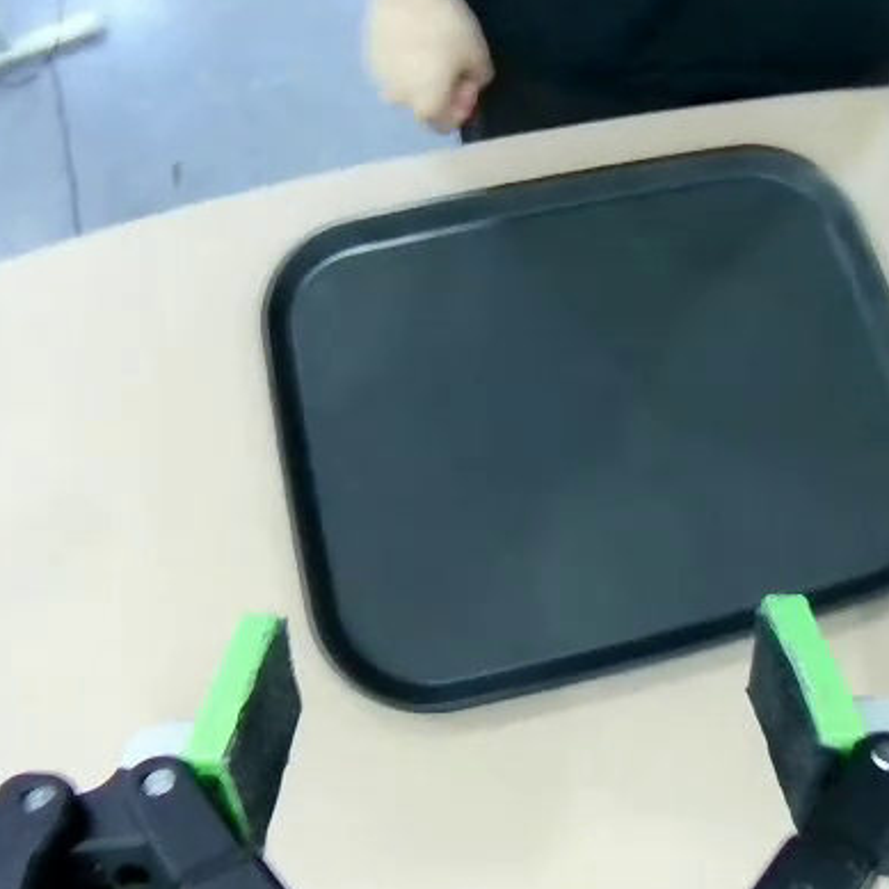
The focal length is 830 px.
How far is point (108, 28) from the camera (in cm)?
159.4
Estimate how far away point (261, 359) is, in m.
0.438
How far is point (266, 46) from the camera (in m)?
1.569
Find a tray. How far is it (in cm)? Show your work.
Pixel: (597, 407)
Edge pixels: (546, 180), (657, 656)
Apparent size = sqrt((657 - 546)^2 + (656 - 180)^2) = 489 px
Real size ≈ 26.6 cm
Depth = focal length * real size / apparent size = 830 * 26.6 / 489 = 45.1 cm
